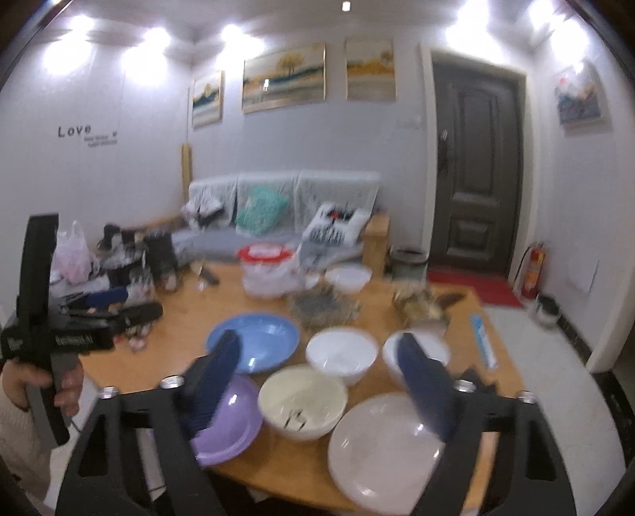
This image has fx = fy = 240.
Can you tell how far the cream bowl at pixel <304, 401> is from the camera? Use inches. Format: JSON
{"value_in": 13.8}
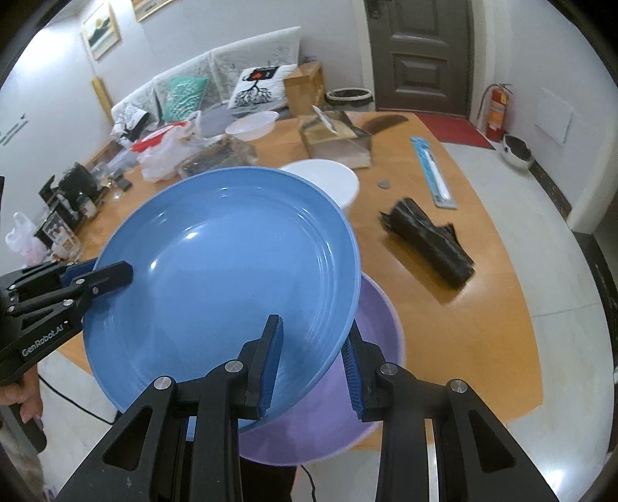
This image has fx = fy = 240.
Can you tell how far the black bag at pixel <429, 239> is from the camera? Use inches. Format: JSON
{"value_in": 9.1}
